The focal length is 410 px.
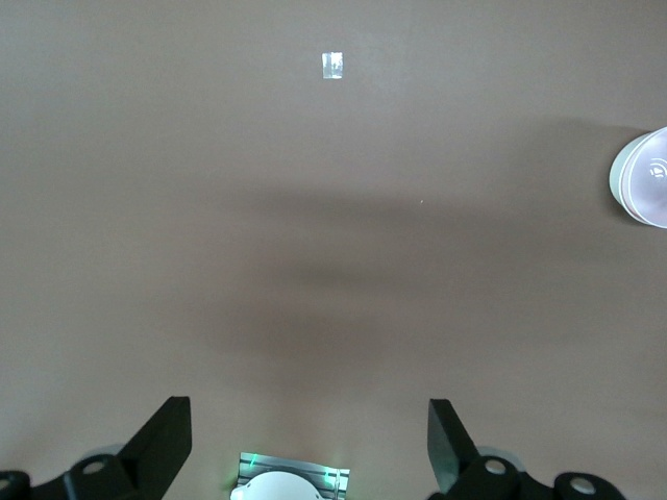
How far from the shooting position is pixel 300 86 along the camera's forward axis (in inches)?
20.20

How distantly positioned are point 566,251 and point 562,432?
1.031ft

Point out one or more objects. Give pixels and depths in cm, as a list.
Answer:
- pale round bowl [646, 176]: 47.4 cm
- table [306, 413]: 68.2 cm

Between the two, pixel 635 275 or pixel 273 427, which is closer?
pixel 635 275

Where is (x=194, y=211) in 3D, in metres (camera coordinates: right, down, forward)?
(-0.205, -0.061, 0.579)

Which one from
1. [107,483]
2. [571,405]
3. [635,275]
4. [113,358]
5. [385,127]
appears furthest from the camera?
[113,358]

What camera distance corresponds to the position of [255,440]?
2.334 ft

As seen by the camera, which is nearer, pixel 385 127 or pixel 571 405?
pixel 385 127

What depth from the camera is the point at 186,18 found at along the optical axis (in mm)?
498

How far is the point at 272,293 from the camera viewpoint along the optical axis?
61.2cm

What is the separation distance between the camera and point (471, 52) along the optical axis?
0.484 m

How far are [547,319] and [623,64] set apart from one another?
342mm

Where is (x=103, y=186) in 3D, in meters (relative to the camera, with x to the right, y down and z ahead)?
(-0.336, -0.098, 0.579)

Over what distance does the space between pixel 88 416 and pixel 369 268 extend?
586mm

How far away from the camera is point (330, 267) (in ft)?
1.936

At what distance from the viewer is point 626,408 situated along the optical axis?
0.626m

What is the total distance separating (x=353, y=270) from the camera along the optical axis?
0.589 meters

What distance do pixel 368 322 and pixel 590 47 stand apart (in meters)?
0.451
